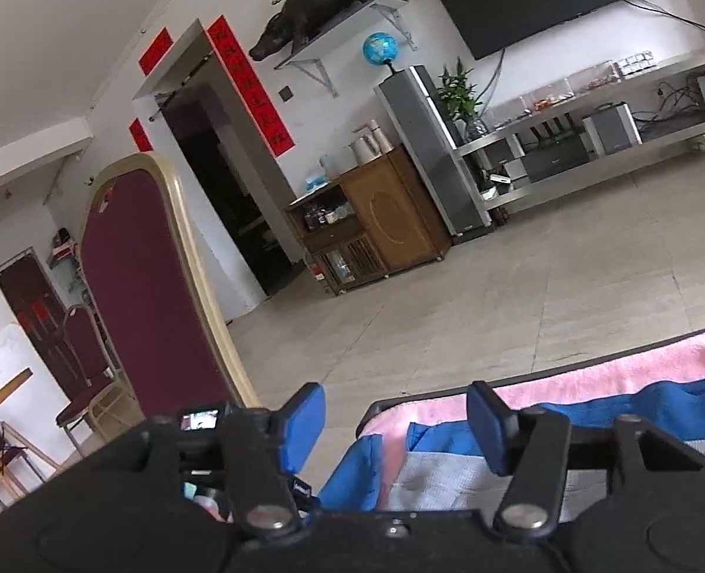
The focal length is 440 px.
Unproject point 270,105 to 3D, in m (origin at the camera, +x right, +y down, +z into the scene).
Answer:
(-0.552, -1.164, 2.617)

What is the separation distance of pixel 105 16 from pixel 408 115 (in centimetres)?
236.0

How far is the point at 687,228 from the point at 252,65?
2.577 m

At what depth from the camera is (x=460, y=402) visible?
0.517 meters

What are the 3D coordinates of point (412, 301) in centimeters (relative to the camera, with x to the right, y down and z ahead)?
(27.0, 6.9, 197.4)

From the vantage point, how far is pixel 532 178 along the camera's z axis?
1.978 meters

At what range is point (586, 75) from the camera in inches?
65.62

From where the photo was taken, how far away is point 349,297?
8.311ft

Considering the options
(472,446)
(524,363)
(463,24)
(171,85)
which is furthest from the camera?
(171,85)

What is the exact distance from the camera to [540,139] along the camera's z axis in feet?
6.425

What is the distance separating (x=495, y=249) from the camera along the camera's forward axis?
1.971 meters

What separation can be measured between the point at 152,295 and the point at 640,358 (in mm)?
632

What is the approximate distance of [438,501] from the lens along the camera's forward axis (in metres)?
0.376

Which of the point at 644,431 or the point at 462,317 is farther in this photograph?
the point at 462,317

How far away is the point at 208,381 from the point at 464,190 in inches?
73.27

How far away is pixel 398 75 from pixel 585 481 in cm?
210.5

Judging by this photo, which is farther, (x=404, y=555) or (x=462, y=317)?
(x=462, y=317)

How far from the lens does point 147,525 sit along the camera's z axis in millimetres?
52

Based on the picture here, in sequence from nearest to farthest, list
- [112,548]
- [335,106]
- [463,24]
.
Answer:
[112,548] → [463,24] → [335,106]

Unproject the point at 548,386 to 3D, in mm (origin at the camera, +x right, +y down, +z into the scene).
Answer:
(219, 113, 446)

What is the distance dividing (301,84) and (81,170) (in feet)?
9.244

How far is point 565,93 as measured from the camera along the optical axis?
5.730 ft

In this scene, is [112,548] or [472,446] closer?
[112,548]
